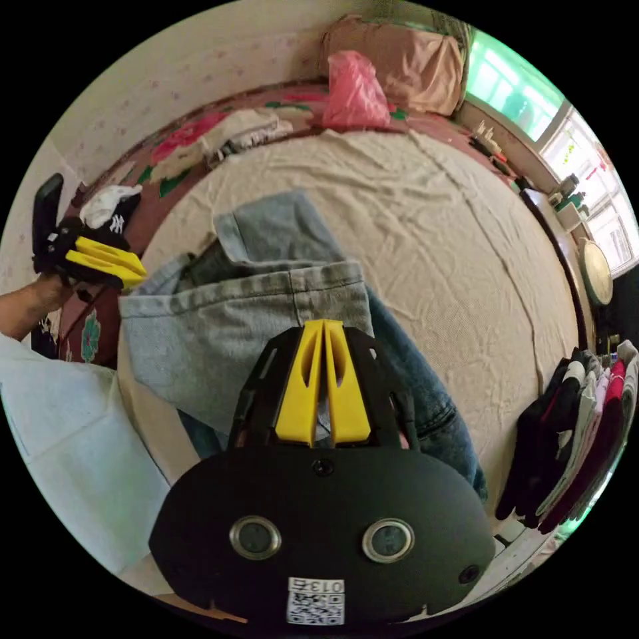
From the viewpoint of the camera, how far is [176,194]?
37.7cm

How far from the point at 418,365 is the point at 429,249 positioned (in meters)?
0.19

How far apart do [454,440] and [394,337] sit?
0.483 feet

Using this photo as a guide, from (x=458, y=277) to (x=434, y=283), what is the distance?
0.06 m

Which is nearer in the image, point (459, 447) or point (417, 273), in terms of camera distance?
point (459, 447)

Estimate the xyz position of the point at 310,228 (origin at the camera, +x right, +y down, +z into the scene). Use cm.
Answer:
(-1.0, -11.4, 20.2)

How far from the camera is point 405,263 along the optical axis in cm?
24.5

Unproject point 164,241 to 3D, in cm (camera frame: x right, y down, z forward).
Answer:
(-28.2, -15.3, 25.0)

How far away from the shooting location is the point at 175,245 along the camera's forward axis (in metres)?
0.25

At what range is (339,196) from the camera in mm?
265

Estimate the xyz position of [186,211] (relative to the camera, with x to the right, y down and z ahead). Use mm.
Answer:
(-252, -217, 262)

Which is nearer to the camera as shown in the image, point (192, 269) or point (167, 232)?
point (192, 269)

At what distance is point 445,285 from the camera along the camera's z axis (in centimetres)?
24.1

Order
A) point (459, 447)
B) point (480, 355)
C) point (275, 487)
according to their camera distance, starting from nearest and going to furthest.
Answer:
point (275, 487) < point (459, 447) < point (480, 355)

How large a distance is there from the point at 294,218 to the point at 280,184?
142mm

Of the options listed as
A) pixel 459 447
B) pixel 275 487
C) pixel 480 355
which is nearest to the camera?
pixel 275 487

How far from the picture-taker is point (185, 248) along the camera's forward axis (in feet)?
0.81

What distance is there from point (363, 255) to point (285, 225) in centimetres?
11.4

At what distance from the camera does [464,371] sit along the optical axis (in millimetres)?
220

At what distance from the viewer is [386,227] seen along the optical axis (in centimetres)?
25.5

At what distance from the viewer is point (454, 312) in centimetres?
23.4

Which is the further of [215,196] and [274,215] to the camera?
[215,196]

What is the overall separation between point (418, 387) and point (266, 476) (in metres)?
0.17
